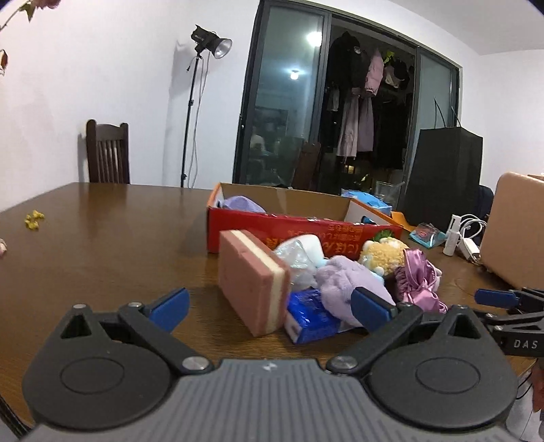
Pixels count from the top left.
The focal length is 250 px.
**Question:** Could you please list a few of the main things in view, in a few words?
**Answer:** Table, chair, open box, lamp on a stand, wardrobe, black gripper

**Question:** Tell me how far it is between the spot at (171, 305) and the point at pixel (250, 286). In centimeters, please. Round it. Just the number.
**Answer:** 11

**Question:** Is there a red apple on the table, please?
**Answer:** No, there is no red apple on the table.

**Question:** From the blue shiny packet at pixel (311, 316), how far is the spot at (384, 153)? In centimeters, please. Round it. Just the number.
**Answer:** 355

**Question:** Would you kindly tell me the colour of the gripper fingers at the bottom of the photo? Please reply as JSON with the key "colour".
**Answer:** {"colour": "black"}

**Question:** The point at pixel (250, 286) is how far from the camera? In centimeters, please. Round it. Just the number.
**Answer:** 21

